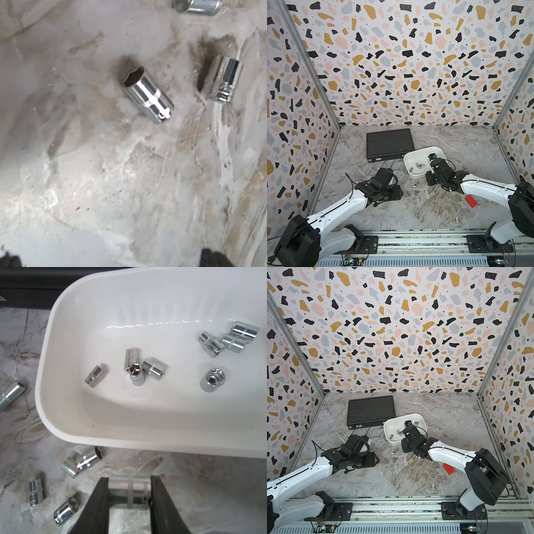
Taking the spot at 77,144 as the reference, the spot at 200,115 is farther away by 1.2 inches.
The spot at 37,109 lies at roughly 5.8 inches from the camera.
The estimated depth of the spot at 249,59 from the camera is 7.9 inches.
